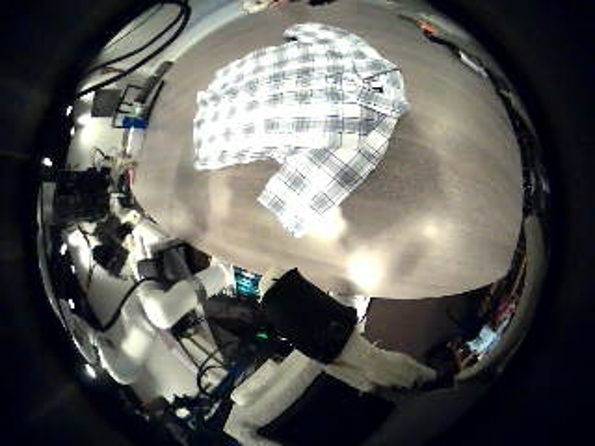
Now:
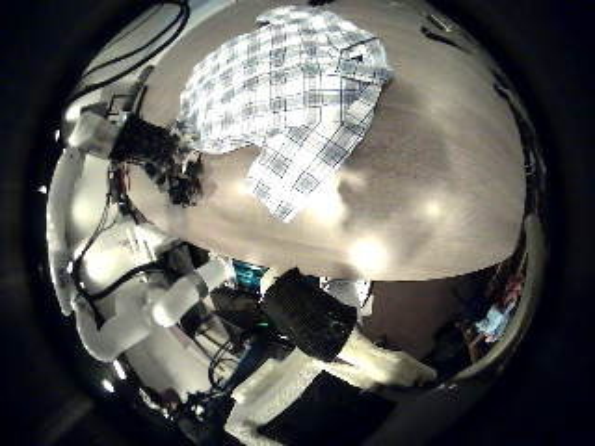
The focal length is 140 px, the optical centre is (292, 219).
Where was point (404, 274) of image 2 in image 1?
[402, 291]
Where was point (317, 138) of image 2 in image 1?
[334, 161]
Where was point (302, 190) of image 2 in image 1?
[316, 209]
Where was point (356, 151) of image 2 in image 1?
[368, 177]
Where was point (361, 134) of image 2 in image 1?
[375, 163]
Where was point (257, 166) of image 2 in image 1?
[275, 181]
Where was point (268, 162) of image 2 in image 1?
[286, 178]
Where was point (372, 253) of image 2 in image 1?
[375, 271]
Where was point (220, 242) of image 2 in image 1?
[226, 249]
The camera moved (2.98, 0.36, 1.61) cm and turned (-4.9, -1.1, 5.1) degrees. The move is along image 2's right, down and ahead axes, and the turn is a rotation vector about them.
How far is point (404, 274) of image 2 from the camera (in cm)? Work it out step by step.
In image 1: (402, 291)
Lens distortion: too large to triangulate
Depth by eye ≈ 21.7 cm
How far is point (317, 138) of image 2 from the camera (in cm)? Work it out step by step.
In image 1: (334, 161)
Lens distortion: too large to triangulate
Depth by eye ≈ 20.7 cm
